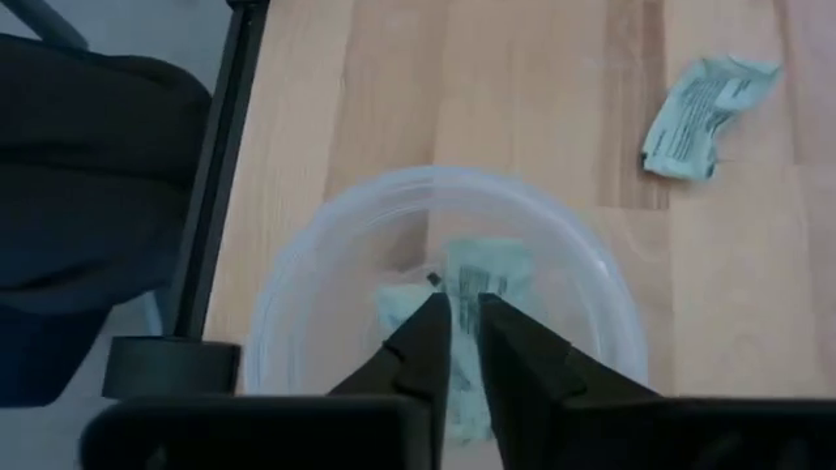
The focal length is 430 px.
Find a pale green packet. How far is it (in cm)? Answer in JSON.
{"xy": [724, 85], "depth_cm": 16.1}
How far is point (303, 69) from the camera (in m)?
0.199
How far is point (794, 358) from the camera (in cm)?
14.5
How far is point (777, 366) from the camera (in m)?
0.145
